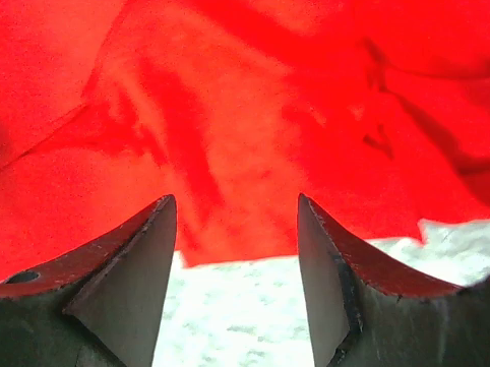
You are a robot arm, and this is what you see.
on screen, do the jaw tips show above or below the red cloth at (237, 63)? below
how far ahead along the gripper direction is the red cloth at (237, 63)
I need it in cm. roughly 10.6 centimetres
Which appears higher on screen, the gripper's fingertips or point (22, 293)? the gripper's fingertips
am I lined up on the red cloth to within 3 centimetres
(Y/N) Y
